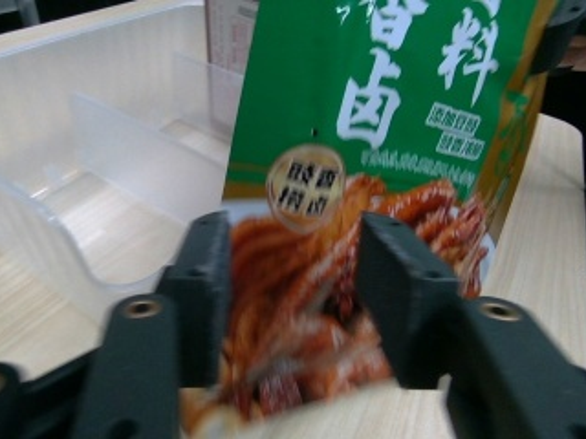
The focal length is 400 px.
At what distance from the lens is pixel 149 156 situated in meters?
0.233

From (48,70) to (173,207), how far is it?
11.0 cm

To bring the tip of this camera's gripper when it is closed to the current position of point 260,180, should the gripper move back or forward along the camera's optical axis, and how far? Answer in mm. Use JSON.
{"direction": "forward", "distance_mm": 18}

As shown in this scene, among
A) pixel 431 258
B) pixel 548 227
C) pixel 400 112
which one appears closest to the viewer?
pixel 431 258

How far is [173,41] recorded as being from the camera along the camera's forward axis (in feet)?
1.000

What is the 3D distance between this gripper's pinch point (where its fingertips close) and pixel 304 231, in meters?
0.027

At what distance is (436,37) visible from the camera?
0.452 ft

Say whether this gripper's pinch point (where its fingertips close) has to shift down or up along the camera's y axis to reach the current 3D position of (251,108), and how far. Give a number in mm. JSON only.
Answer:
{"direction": "up", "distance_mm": 42}

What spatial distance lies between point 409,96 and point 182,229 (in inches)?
6.60

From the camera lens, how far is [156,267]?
230mm

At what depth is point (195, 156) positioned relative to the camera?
0.213 m

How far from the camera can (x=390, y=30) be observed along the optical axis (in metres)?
0.130

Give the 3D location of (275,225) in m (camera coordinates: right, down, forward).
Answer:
(-0.006, 0.002, 0.137)

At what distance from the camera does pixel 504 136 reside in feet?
0.560

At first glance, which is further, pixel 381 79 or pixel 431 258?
pixel 381 79

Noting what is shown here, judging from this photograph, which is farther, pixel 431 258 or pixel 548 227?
pixel 548 227

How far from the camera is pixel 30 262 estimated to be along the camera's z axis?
0.190 m

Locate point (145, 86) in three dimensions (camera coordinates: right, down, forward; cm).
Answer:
(-11.5, -10.4, 30.2)

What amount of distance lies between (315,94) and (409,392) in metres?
0.160

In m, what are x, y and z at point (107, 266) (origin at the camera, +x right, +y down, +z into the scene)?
(-0.109, 0.027, 0.224)

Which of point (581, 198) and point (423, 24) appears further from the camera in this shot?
point (581, 198)

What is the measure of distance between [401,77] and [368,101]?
0.58 inches

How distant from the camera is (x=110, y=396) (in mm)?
50

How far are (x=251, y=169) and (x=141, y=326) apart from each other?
76 millimetres

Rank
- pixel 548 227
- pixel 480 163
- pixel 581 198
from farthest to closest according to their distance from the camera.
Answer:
1. pixel 581 198
2. pixel 548 227
3. pixel 480 163

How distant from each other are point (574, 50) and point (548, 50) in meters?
0.127

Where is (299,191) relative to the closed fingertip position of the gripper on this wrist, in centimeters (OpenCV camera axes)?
(0.2, -1.7, 2.3)
